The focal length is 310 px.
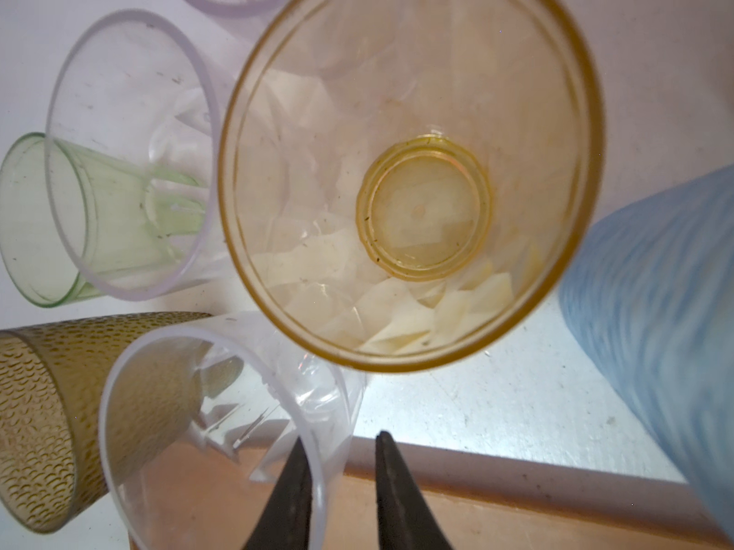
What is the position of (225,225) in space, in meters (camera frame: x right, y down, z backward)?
(-0.038, -0.012, -0.079)

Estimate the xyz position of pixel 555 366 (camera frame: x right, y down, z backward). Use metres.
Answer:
(0.081, 0.037, -0.142)

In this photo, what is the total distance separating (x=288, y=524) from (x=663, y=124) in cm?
17.2

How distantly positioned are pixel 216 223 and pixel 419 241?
0.312 feet

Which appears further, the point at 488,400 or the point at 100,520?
the point at 100,520

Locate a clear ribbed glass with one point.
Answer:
(212, 429)

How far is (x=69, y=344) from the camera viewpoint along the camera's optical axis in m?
0.109

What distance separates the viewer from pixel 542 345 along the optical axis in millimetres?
143

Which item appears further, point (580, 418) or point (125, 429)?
point (580, 418)

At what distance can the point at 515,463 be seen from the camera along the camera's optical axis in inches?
5.91

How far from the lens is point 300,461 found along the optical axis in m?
0.079

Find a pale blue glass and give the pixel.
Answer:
(703, 310)

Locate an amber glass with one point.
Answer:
[413,186]

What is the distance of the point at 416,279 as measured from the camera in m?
0.150

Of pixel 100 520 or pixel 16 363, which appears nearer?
pixel 16 363

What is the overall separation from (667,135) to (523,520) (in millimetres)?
160

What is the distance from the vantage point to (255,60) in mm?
72

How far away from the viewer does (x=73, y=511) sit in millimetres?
104

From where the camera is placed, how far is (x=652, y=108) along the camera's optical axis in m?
0.125

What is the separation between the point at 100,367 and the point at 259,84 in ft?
0.381
